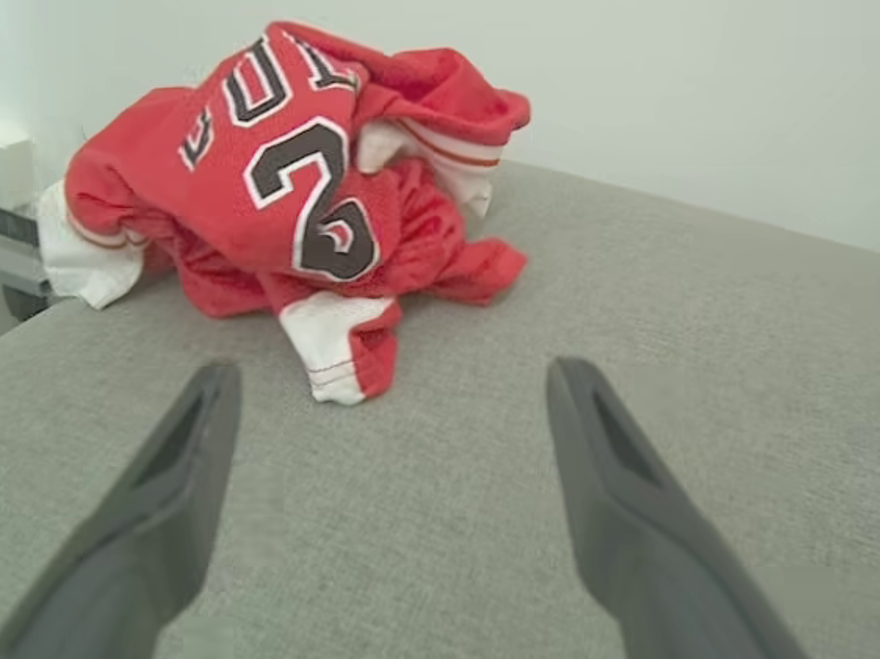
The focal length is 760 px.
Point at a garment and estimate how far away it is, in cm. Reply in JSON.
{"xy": [302, 224], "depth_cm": 26.3}
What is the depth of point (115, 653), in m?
0.073
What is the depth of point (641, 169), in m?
0.691
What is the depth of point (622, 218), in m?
0.460
